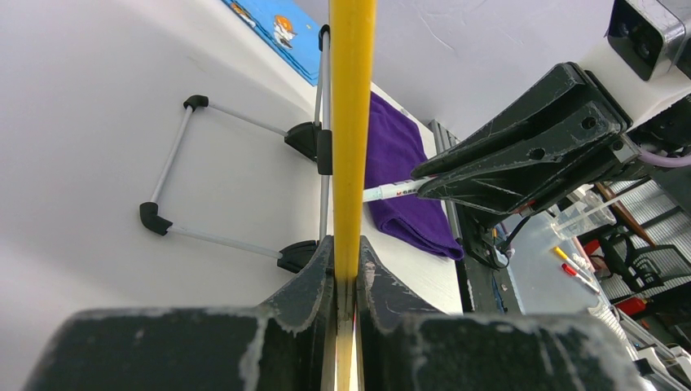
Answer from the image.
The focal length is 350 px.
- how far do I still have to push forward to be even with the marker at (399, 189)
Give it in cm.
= 7.9
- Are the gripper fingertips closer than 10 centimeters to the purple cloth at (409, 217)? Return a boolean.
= False
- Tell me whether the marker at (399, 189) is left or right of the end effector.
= right
